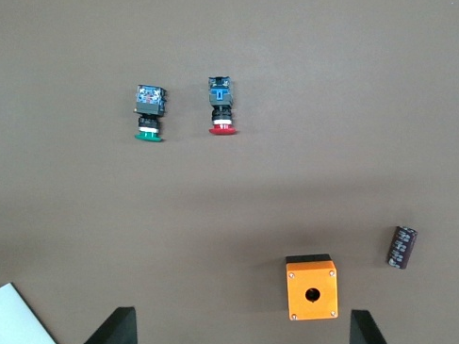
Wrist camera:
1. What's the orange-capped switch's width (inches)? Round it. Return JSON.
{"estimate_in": 3}
